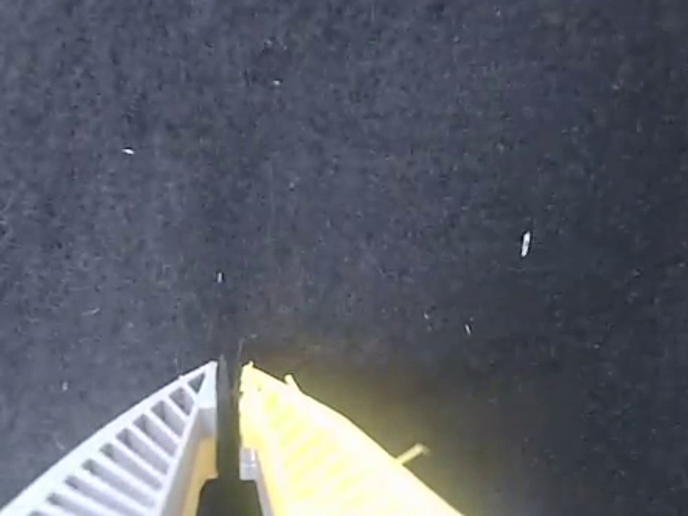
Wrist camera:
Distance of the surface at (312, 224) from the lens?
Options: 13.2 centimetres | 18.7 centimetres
13.2 centimetres
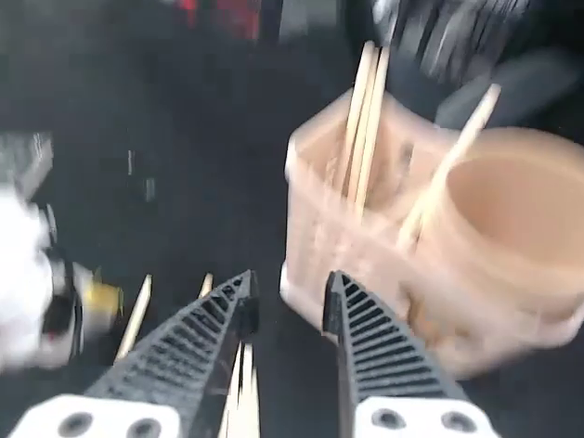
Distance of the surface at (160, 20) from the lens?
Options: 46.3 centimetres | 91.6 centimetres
46.3 centimetres
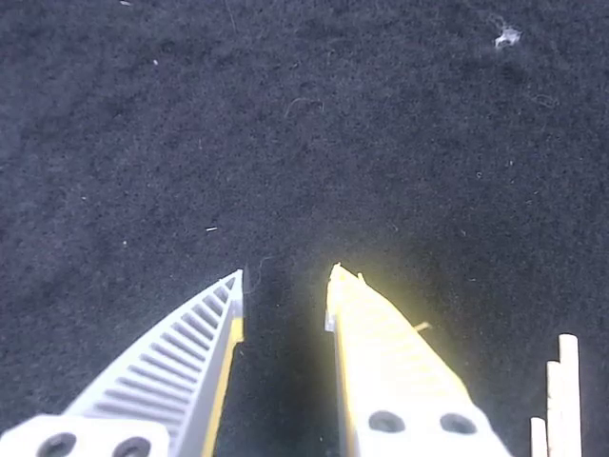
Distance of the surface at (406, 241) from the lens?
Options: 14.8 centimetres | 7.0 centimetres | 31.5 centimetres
14.8 centimetres
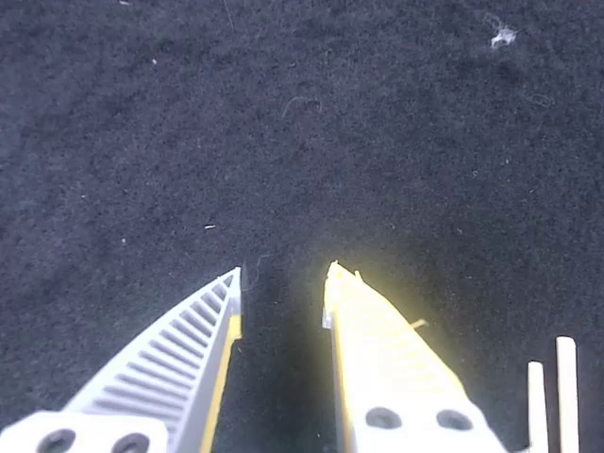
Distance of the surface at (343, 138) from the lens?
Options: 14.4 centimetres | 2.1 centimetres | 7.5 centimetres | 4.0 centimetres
14.4 centimetres
